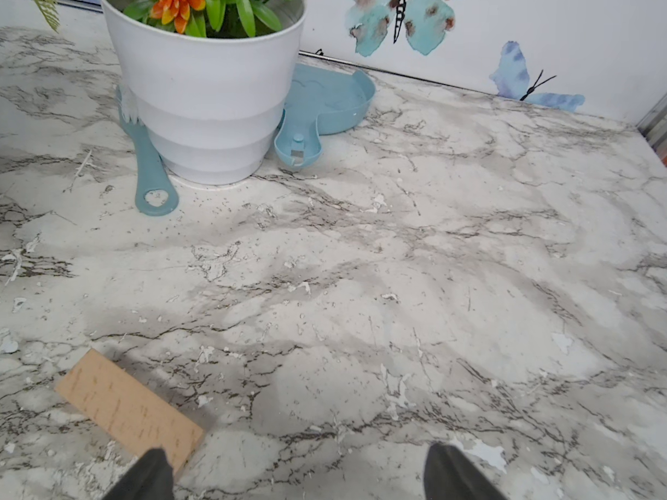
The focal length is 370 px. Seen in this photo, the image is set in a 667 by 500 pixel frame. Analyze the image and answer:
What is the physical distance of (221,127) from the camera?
23.8cm

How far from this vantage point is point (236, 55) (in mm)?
201

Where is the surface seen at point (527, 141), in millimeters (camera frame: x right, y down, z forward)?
(210, -111, 439)

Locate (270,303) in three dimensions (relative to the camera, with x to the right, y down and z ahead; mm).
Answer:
(-43, 34, 240)

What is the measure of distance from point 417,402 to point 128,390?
0.16 m

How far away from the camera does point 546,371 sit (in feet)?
0.86

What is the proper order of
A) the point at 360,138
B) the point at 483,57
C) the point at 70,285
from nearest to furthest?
the point at 70,285 < the point at 360,138 < the point at 483,57

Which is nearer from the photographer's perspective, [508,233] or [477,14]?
[508,233]

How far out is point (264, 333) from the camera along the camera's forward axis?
22.7 centimetres

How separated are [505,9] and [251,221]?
397 mm

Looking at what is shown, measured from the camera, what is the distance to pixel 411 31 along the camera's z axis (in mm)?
475

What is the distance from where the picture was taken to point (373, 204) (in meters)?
0.32

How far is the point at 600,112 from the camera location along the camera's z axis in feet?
1.79

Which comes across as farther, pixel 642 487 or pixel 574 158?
pixel 574 158

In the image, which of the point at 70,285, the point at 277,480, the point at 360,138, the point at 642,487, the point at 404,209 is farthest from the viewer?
the point at 360,138

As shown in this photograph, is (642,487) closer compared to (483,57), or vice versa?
(642,487)

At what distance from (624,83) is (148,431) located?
63.6cm

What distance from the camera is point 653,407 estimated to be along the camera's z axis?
268 mm

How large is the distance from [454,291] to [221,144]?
19.6 centimetres

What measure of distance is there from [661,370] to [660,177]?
0.853 feet

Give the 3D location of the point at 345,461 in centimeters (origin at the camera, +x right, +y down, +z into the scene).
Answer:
(0.5, 10.6, 19.7)

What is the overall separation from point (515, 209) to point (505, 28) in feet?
0.80

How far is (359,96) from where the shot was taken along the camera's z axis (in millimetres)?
409
